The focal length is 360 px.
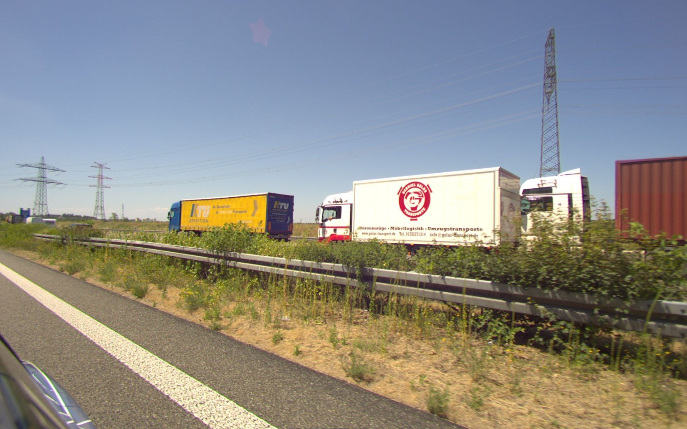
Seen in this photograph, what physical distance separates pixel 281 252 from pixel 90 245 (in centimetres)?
1099

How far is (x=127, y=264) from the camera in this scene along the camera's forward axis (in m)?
11.3

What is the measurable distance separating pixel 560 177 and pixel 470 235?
8.16m

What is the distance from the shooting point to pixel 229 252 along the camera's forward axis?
7.62 m

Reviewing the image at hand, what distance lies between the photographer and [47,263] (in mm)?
12595

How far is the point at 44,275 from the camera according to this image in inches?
386

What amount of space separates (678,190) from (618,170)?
178cm

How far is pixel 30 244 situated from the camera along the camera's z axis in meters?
17.6

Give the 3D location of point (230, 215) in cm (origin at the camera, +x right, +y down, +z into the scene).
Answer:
(-881, 20, 2924)

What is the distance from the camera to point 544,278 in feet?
12.1

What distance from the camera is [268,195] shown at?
2630 centimetres

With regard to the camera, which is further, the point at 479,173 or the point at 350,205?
the point at 350,205

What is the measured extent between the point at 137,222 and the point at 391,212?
72061 millimetres

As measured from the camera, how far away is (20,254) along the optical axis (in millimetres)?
16140

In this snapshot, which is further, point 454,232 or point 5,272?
point 5,272

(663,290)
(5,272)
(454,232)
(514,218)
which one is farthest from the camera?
(5,272)

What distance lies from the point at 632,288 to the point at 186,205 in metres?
36.0

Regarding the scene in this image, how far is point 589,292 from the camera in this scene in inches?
133

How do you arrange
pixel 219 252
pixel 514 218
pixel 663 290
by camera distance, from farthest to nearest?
pixel 219 252 > pixel 514 218 > pixel 663 290

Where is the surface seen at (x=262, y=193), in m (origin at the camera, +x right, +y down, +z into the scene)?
(-5.61, -1.40, 26.52)

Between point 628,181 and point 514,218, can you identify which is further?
point 628,181

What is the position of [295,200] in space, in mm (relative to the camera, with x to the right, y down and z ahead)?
(-3052, -935, 25631)

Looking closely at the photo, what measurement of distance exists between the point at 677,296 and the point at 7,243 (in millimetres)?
29431
